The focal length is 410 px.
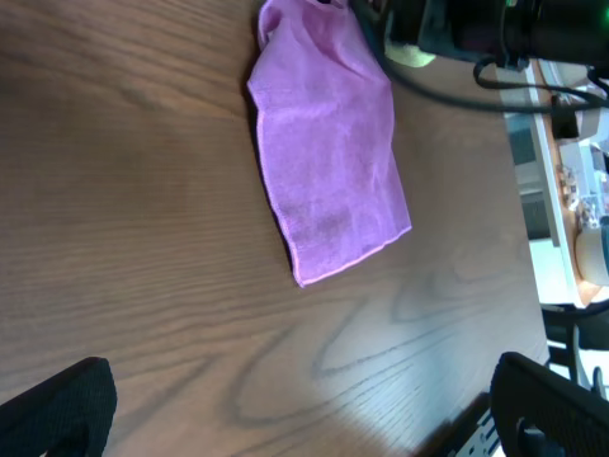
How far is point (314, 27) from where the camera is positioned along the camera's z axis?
431 millimetres

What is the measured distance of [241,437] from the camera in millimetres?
305

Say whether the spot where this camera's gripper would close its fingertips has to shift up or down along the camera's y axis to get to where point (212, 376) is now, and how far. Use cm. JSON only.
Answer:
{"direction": "down", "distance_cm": 7.2}

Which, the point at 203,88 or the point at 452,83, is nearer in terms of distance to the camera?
the point at 203,88

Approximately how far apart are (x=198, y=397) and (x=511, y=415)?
24.7cm

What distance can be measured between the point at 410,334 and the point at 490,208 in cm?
37.2

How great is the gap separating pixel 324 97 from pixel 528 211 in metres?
1.039

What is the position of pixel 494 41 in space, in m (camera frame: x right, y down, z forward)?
(0.117, -0.116, 0.256)

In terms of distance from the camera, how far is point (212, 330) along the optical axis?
299 millimetres

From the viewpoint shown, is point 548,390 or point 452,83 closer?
point 548,390

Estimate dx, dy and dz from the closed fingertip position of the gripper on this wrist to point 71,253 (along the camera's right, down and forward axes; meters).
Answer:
(-0.133, -0.019, 0.142)

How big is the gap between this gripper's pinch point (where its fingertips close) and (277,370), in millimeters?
258

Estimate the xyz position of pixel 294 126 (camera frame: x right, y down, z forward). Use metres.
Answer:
(-0.009, -0.098, 0.396)

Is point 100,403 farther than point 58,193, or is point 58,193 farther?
point 58,193

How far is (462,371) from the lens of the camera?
58.5 cm

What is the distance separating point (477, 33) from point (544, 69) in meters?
1.101

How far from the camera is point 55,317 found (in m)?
0.226

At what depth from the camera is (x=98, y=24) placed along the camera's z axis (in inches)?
10.57

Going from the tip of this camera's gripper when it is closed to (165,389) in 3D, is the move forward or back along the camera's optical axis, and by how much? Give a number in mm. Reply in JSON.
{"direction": "forward", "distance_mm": 172}

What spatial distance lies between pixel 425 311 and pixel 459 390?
0.445 feet

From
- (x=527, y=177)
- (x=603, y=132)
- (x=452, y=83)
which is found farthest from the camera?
(x=603, y=132)

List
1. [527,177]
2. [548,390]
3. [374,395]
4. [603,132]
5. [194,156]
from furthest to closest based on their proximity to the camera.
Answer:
[603,132] → [527,177] → [374,395] → [194,156] → [548,390]

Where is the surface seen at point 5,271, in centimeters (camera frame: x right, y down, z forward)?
(-15.8, 2.3, 21.2)

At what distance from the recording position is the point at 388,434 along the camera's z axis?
439 mm

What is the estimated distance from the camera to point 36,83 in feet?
0.773

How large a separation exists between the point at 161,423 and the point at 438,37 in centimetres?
31.5

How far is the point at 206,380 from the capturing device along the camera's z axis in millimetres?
290
